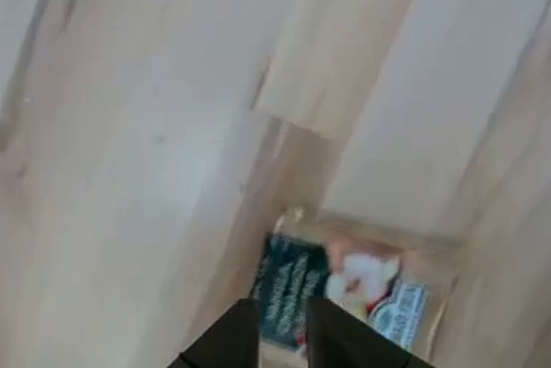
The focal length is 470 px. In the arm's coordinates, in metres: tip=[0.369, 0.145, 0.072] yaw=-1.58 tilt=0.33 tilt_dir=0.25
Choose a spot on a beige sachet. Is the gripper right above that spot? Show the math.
Beige sachet: at (344, 291)
Going straight down, the gripper lands at: (285, 284)
Error right in the image ≈ 0.022 m
Error up in the image ≈ -0.003 m
Image right, in the arm's axes = (cos(yaw), sin(yaw)) = (cos(-1.58), sin(-1.58)) = (-0.009, -1.000)
Image up, in the arm's axes = (-sin(yaw), cos(yaw)) = (1.000, -0.009)
Move = error right × image right + error up × image up = 0.022 × (-0.009, -1.000) + (-0.003) × (1.000, -0.009) = (-0.003, -0.022) m
New position = tip + move = (0.369, 0.145) + (-0.003, -0.022) = (0.366, 0.123) m
Length of the move = √((-0.003)² + (-0.022)²) = 0.022 m
Lined up (within 0.02 m)? 0.022 ≥ 0.02, so no
